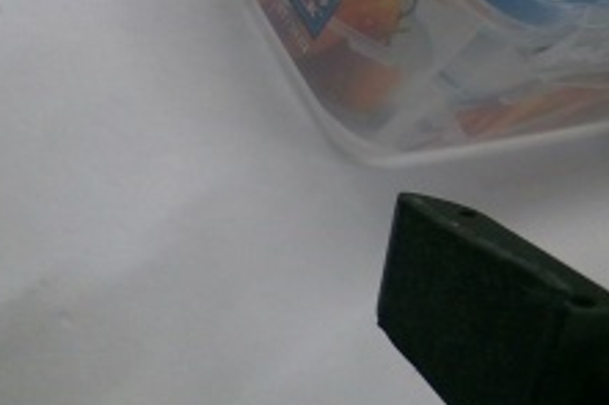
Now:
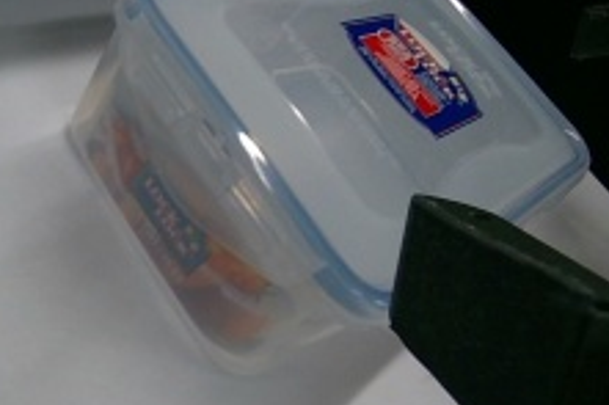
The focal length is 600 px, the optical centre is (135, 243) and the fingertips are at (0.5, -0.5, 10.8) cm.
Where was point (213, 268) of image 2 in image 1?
[342, 18]
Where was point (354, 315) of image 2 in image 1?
[526, 22]
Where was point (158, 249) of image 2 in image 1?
[286, 21]
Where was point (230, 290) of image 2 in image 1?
[357, 40]
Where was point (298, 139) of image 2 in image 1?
out of view
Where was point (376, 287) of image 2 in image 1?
out of view
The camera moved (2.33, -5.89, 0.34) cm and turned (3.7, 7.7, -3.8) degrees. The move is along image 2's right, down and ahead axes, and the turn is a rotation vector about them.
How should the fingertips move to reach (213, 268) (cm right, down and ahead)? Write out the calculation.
In image 1: (342, 18)
Lens distortion: small
Without the rotation = (342, 18) rotated by (-3.7, -7.7, 3.8) degrees = (264, 79)
Shift in y = 79 - 268 = -189 px
Pixels from centre = 79 - 243 = -164 px
Depth = (focal length · move down - pixels from centre · move ahead) / shift = (600 · (-5.89) - (-164) · 0.34) / (-189) = (-3534 - (-55.76)) / (-189) = -3478.24 / (-189) = 18.4 cm
Right of the camera = (x - centre x) · depth / focal length = (213 - 135) · 18.4 / 600 = 2.4 cm
Down from the camera = (y - centre y) · depth / focal length = (268 - 243) · 18.4 / 600 = 0.8 cm
From the fingertips = (right, down, depth) - fingertips = (2.4, 0.8, 18.4) - (0.5, -0.5, 10.8) = (1.9, 1.3, 7.6) cm
Would the fingertips close on that exact spot? no
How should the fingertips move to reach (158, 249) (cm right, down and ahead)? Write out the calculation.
In image 1: (286, 21)
Lens distortion: small
Without the rotation = (286, 21) rotated by (-3.7, -7.7, 3.8) degrees = (213, 76)
Shift in y = 76 - 249 = -173 px
Pixels from centre = 76 - 243 = -167 px
Depth = (focal length · move down - pixels from centre · move ahead) / shift = (600 · (-5.89) - (-167) · 0.34) / (-173) = (-3534 - (-56.78)) / (-173) = -3477.22 / (-173) = 20.1 cm
Right of the camera = (x - centre x) · depth / focal length = (158 - 135) · 20.1 / 600 = 0.8 cm
Down from the camera = (y - centre y) · depth / focal length = (249 - 243) · 20.1 / 600 = 0.2 cm
From the fingertips = (right, down, depth) - fingertips = (0.8, 0.2, 20.1) - (0.5, -0.5, 10.8) = (0.3, 0.7, 9.3) cm
Would the fingertips close on that exact spot? no
